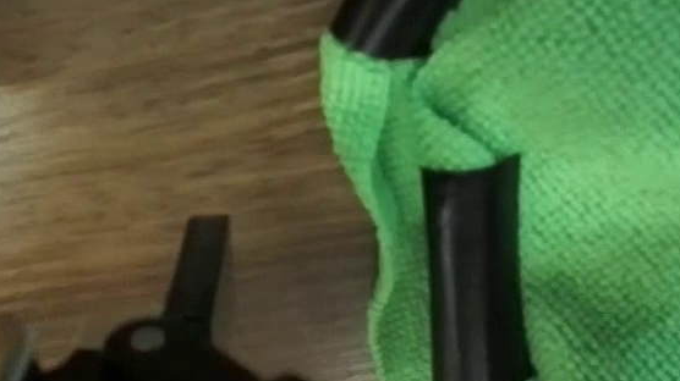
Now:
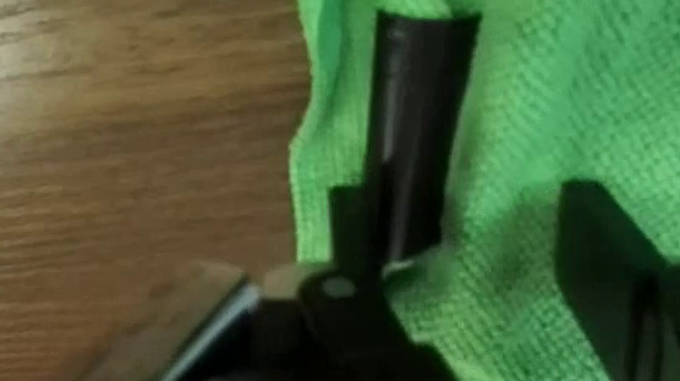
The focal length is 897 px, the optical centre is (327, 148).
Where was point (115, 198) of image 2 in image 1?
hidden
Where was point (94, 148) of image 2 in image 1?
[128, 298]
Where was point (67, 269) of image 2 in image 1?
out of view
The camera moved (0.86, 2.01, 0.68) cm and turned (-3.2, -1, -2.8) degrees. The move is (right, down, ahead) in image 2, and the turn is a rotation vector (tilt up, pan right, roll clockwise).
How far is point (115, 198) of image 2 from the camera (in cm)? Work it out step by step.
Match in image 1: hidden, so can't triangulate
Depth ≈ 20.0 cm
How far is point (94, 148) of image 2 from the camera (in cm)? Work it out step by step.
Match in image 1: (128, 298)
Lens distortion: small
With the camera's turn undone = (128, 298) rotated by (3.2, 1, 2.8) degrees = (140, 237)
Parallax in y = 237 - 148 = 89 px
Pixels from centre = 237 - 148 = 89 px
Depth = (focal length · move down - pixels from centre · move ahead) / parallax = (897 · 2.01 - 89 · 0.68) / 89 = (1802.97 - 60.52) / 89 = 1742.45 / 89 = 19.6 cm
